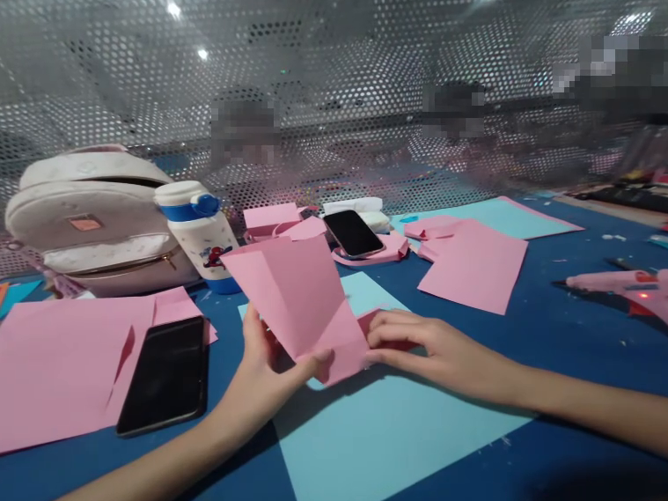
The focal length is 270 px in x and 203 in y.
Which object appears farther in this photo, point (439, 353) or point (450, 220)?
point (450, 220)

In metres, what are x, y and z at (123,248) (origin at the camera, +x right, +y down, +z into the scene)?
(-0.296, -0.004, 0.369)

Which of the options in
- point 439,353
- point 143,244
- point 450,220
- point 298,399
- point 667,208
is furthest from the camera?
point 667,208

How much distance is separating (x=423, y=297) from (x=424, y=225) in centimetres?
19.4

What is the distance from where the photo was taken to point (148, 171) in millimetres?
377

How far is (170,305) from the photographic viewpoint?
388 mm

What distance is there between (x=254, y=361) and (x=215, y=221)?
23.8 centimetres

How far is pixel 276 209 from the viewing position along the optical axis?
0.544 m

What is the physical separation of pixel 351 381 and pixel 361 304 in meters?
0.130

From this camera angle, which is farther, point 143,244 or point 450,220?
point 450,220

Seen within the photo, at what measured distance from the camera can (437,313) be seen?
349 millimetres

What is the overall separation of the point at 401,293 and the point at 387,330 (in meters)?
0.161

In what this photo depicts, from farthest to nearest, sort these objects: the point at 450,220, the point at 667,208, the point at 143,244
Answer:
the point at 667,208, the point at 450,220, the point at 143,244

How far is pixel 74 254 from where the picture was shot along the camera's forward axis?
352 mm

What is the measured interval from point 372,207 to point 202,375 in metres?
0.477

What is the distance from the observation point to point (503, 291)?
1.263 feet

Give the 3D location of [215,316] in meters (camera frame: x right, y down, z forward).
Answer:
(-0.178, 0.132, 0.396)

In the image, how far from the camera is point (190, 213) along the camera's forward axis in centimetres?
33.2

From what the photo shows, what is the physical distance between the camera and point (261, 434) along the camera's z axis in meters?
0.229

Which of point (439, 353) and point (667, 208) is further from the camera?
point (667, 208)

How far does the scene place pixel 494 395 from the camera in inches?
8.08

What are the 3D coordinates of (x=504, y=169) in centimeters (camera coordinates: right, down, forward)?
(48.3, -30.5, 82.1)

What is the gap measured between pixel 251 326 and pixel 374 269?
0.258 metres
